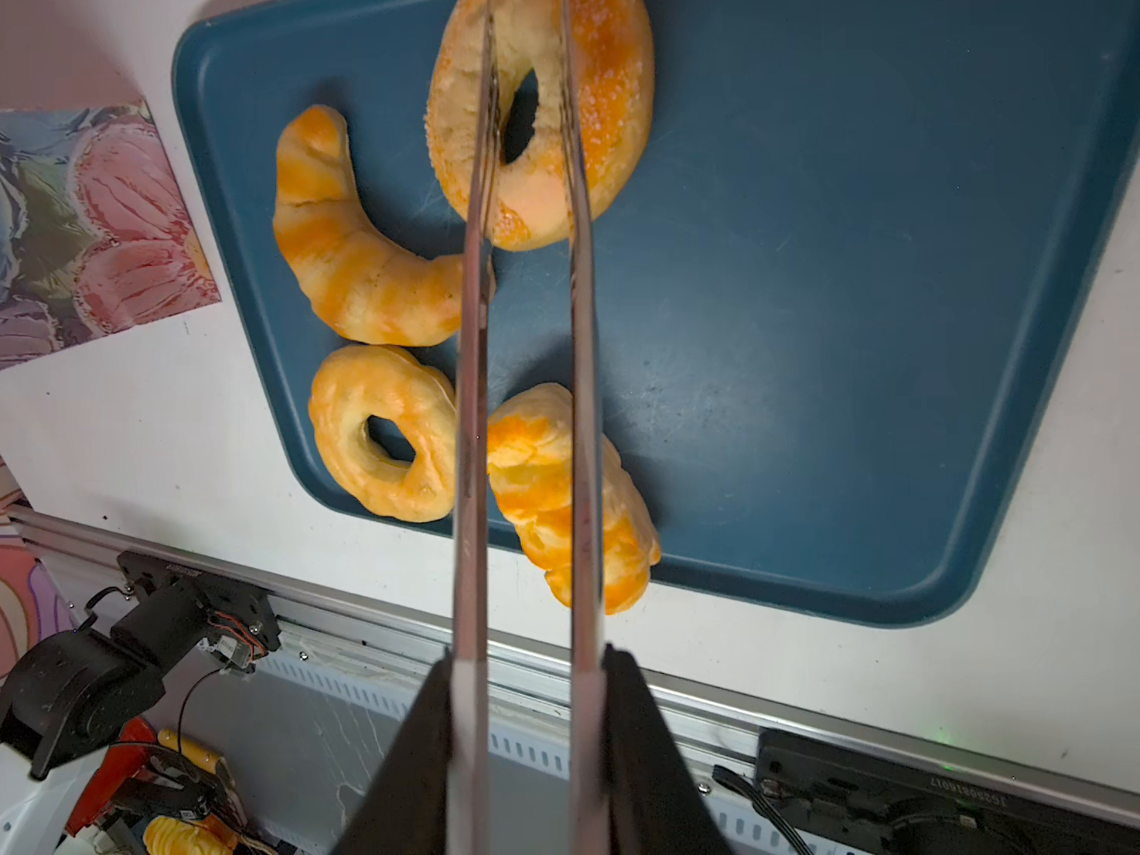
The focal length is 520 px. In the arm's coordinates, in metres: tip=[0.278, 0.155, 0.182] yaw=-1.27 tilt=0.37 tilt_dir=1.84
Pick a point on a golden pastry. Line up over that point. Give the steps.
Golden pastry: at (531, 421)
Spot straight below the gripper: (663, 348)
Offset right in the image: about -0.048 m
Offset up in the image: about -0.024 m
Image right, in the arm's axes = (cos(yaw), sin(yaw)) = (cos(-1.27), sin(-1.27)) = (0.296, -0.955)
Image up, in the arm's axes = (-sin(yaw), cos(yaw)) = (0.955, 0.296)
Move = offset right * image right + offset up * image up = -0.048 * (0.296, -0.955) + (-0.024) * (0.955, 0.296) = (-0.037, 0.039) m
Target = tip + move = (0.278, 0.155) + (-0.037, 0.039) = (0.241, 0.194) m
Length of the move = sqrt((-0.037)^2 + 0.039^2) = 0.054 m
Lined up to begin with (within 0.02 m)? 0.054 >= 0.02, so no
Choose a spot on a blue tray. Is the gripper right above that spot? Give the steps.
Blue tray: at (851, 230)
Spot straight below the gripper: (663, 348)
Offset right in the image: about 0.064 m
Offset up in the image: about 0.054 m
Image right, in the arm's axes = (cos(yaw), sin(yaw)) = (cos(-1.27), sin(-1.27)) = (0.296, -0.955)
Image up, in the arm's axes = (-sin(yaw), cos(yaw)) = (0.955, 0.296)
Move = offset right * image right + offset up * image up = 0.064 * (0.296, -0.955) + 0.054 * (0.955, 0.296) = (0.071, -0.045) m
Target = tip + move = (0.278, 0.155) + (0.071, -0.045) = (0.349, 0.110) m
Length of the move = sqrt(0.071^2 + (-0.045)^2) = 0.084 m
Lined up (within 0.02 m)? 0.084 >= 0.02, so no
